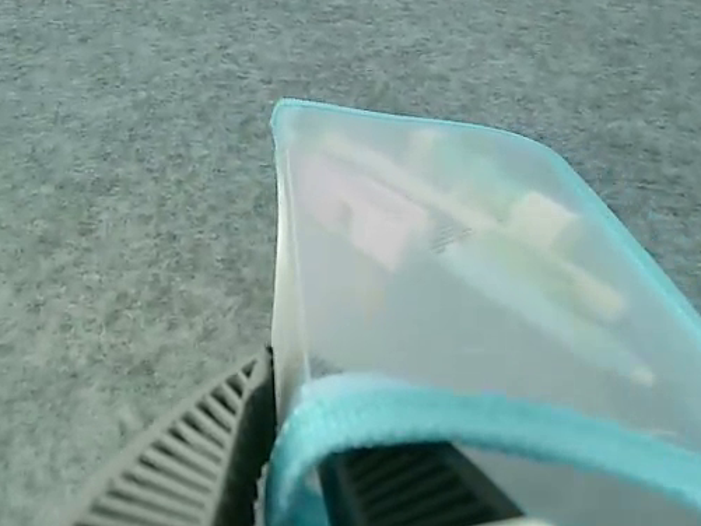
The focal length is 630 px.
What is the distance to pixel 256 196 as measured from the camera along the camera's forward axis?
0.261m

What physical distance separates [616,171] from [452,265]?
0.345ft

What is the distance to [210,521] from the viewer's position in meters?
0.083

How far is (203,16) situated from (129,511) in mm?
318

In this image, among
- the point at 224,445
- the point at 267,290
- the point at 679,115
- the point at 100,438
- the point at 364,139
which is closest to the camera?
the point at 224,445

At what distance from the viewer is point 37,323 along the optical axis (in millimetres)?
219

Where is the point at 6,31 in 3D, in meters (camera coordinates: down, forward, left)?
(-0.122, 0.334, 0.181)

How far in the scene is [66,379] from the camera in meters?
0.205

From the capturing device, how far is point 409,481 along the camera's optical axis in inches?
3.73

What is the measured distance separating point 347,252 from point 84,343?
0.094 m

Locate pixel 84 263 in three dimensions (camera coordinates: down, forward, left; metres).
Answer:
(0.000, 0.236, 0.099)

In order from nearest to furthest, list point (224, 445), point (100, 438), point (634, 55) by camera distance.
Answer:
1. point (224, 445)
2. point (100, 438)
3. point (634, 55)

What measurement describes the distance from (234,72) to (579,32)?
0.613 ft

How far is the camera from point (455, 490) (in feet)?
0.300

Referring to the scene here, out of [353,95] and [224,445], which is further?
[353,95]

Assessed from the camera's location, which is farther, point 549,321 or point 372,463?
point 549,321

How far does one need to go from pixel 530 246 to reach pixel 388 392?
0.140 metres

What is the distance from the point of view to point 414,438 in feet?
0.331

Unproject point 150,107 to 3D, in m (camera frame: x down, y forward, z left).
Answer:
(-0.073, 0.297, 0.094)

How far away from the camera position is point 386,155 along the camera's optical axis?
0.256 m

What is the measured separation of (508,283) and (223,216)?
0.375 feet

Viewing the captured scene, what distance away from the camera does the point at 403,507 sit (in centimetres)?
9.0

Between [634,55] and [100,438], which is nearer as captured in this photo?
[100,438]
